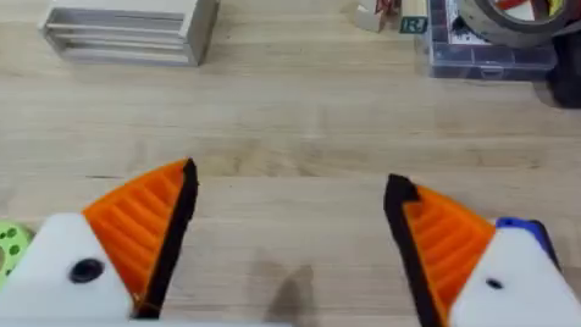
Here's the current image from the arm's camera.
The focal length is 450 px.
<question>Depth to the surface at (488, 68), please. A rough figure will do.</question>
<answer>487 mm</answer>
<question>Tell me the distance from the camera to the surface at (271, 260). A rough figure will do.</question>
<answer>434 mm</answer>
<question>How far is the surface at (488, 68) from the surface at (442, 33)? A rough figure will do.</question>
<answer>64 mm</answer>
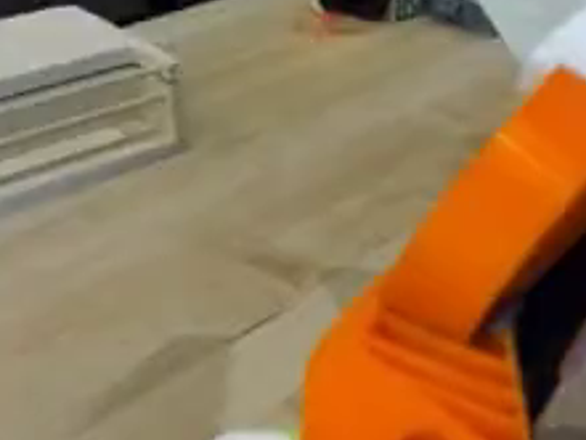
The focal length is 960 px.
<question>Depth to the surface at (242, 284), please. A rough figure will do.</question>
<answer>479 mm</answer>
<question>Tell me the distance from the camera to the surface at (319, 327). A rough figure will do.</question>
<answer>450 mm</answer>
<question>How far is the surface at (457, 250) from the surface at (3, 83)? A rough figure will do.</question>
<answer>414 mm</answer>
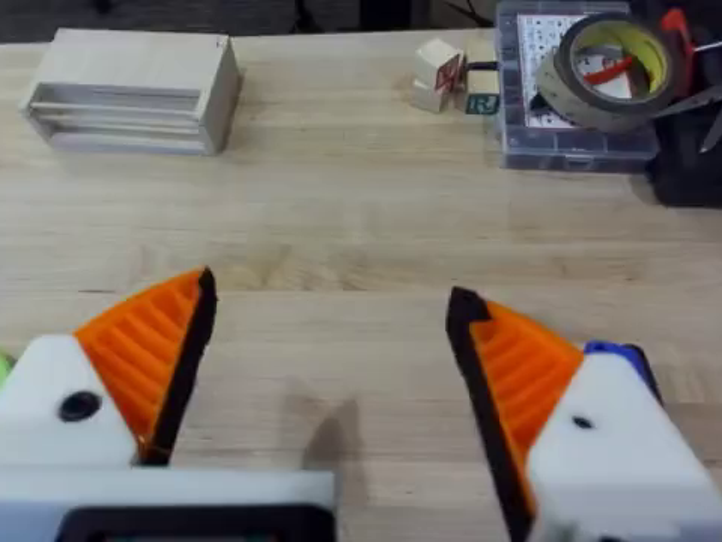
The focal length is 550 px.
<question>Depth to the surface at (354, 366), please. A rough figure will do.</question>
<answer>442 mm</answer>
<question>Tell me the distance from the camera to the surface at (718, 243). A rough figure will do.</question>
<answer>490 mm</answer>
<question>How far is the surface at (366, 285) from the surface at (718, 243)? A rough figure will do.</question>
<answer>303 mm</answer>
